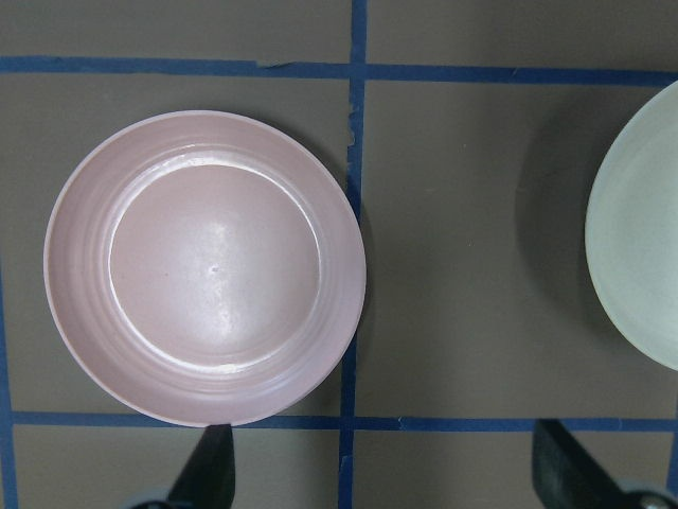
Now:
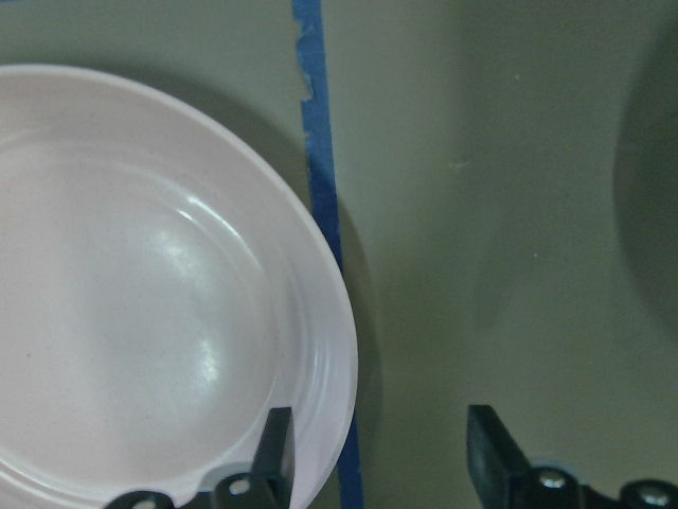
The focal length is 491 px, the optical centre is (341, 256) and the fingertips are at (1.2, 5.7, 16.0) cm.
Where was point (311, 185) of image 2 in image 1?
[347, 191]
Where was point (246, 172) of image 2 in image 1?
[314, 180]
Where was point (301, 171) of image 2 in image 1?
[343, 183]
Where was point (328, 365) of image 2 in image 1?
[347, 296]
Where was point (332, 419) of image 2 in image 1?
[345, 329]
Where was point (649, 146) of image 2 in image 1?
[534, 191]
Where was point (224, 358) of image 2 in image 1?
[282, 289]
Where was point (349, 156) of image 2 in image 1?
[370, 178]
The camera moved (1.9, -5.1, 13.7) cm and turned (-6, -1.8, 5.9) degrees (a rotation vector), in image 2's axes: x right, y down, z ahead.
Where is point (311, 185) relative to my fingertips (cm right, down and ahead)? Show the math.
In image 1: (347, 191)
Lens distortion: small
Without the rotation = (347, 191) rotated by (6, 1.8, -5.9) degrees = (353, 137)
Disparity in y = 137 − 185 = -48 px
Pixels from centre = 137 − 256 = -119 px
Depth = (focal length × move down − pixels from centre × move ahead) ÷ disparity = (491 × (-5.1) − (-119) × 13.7) ÷ (-48) = (-2504.1 − (-1630.3)) ÷ (-48) = -873.8 ÷ (-48) = 18.2 cm
Right of the camera = (x − centre x) × depth ÷ focal length = (311 − 341) × 18.2 ÷ 491 = -1.1 cm
Down from the camera = (y − centre y) × depth ÷ focal length = (185 − 256) × 18.2 ÷ 491 = -2.6 cm
Offset = (right, down, depth) − fingertips = (-1.1, -2.6, 18.2) − (1.2, 5.7, 16.0) = (-2.3, -8.3, 2.2) cm
Would the fingertips close on that exact spot? no
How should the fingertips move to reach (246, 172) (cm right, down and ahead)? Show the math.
In image 1: (314, 180)
Lens distortion: small
Without the rotation = (314, 180) rotated by (6, 1.8, -5.9) degrees = (319, 129)
Disparity in x = 319 − 246 = 73 px
Pixels from centre = 319 − 341 = -22 px
Depth = (focal length × move right − pixels from centre × move ahead) ÷ disparity = (491 × 1.9 − (-22) × 13.7) ÷ 73 = (932.9 − (-301.4)) ÷ 73 = 1234.3 ÷ 73 = 16.9 cm
Right of the camera = (x − centre x) × depth ÷ focal length = (246 − 341) × 16.9 ÷ 491 = -3.3 cm
Down from the camera = (y − centre y) × depth ÷ focal length = (172 − 256) × 16.9 ÷ 491 = -2.9 cm
Offset = (right, down, depth) − fingertips = (-3.3, -2.9, 16.9) − (1.2, 5.7, 16.0) = (-4.5, -8.6, 0.9) cm
Would the fingertips close on that exact spot? no
